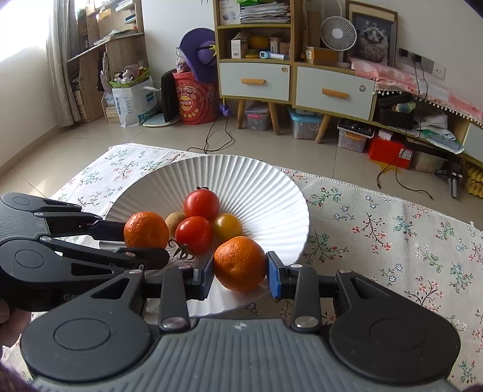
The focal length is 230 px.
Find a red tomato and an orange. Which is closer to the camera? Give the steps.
Red tomato: at (193, 232), depth: about 19.6 cm
Orange: at (240, 261), depth: about 12.9 cm
Depths: 12.9 < 19.6
Answer: orange
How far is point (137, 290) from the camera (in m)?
0.072
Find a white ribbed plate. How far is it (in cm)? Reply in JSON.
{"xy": [254, 191], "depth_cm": 25.1}
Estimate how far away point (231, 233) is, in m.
0.209
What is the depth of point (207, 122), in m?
1.284
